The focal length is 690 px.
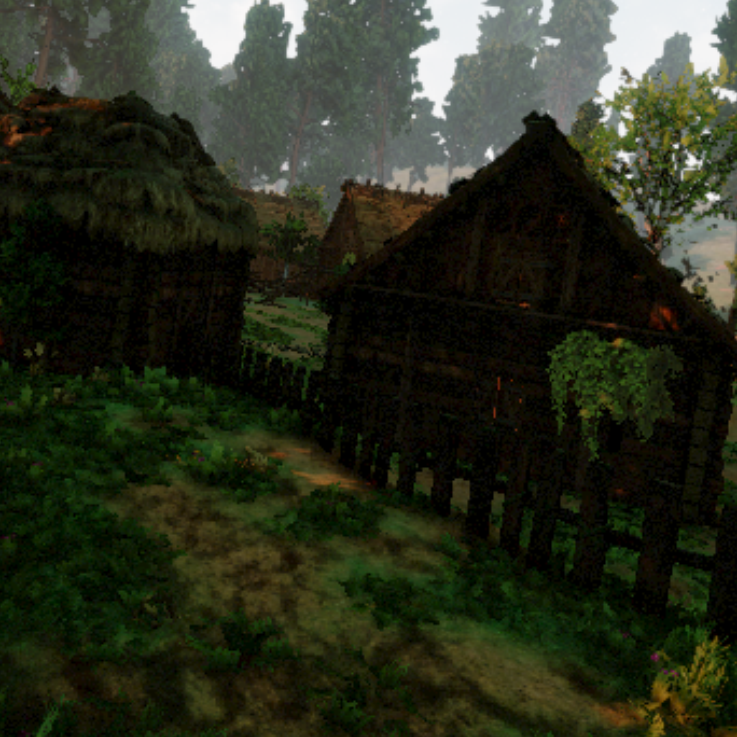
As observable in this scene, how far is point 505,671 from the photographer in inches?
231

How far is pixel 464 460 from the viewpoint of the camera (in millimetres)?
17076

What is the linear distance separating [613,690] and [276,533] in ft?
10.6

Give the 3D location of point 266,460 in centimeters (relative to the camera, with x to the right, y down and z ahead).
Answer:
(-142, 115, 928)

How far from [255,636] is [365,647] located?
2.82 ft

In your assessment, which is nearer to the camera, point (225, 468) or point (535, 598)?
point (535, 598)

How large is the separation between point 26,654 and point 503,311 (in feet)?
42.8

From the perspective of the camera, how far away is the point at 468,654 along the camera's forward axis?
19.6 feet

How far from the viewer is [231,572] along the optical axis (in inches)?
260

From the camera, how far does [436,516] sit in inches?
363

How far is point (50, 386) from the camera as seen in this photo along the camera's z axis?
11.3 meters

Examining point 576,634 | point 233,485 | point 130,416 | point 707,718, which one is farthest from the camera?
point 130,416

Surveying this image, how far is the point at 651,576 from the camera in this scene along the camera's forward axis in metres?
7.64

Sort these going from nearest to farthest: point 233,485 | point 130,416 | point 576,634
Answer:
point 576,634 → point 233,485 → point 130,416

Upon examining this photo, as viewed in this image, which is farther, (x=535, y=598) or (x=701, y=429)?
(x=701, y=429)

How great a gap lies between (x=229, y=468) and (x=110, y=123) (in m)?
10.1

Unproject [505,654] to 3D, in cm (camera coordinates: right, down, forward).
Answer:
(98, 217, 612)

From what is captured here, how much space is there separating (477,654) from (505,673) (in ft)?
0.82

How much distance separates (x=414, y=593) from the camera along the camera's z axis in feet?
22.3

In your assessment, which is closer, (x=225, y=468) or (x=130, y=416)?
(x=225, y=468)

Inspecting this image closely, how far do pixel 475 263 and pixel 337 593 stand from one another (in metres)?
11.4

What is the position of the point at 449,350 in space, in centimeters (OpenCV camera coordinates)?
(173, -56, 1687)

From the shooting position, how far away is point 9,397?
31.6 ft
